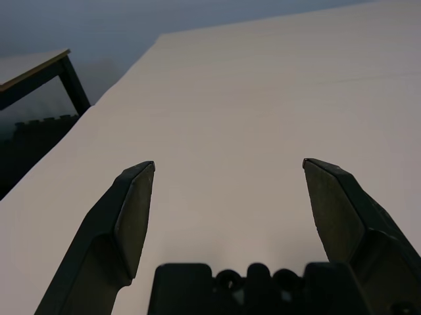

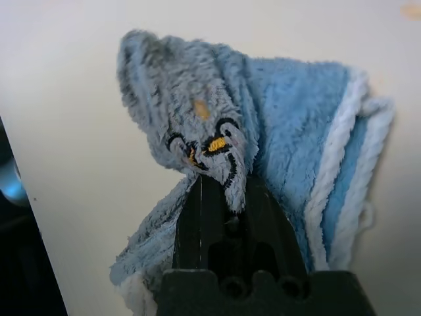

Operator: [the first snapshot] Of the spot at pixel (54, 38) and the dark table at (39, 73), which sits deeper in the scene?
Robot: The spot at pixel (54, 38)
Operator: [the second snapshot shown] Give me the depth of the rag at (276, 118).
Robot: 11.8 cm
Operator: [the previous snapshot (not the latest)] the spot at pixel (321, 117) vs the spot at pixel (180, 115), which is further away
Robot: The spot at pixel (180, 115)
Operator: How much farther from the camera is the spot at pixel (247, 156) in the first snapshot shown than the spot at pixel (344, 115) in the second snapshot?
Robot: 17.7 cm
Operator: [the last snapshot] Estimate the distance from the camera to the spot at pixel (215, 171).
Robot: 10.5 cm
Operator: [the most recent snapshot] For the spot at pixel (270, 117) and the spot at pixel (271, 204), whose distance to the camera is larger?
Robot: The spot at pixel (270, 117)
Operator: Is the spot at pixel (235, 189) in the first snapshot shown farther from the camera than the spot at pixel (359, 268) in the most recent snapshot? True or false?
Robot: True
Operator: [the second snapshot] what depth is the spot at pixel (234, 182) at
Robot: 10.1 cm
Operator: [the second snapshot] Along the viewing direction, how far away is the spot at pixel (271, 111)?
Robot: 11.8 cm
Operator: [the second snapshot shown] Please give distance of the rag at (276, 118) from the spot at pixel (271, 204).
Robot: 4.3 cm
